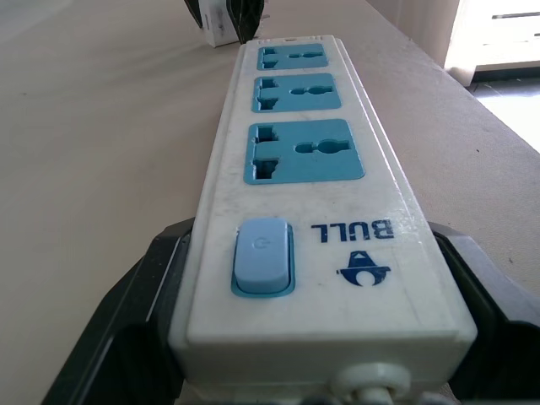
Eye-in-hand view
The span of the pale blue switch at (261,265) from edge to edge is 1.0 cm.
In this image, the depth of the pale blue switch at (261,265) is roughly 6.3 cm.
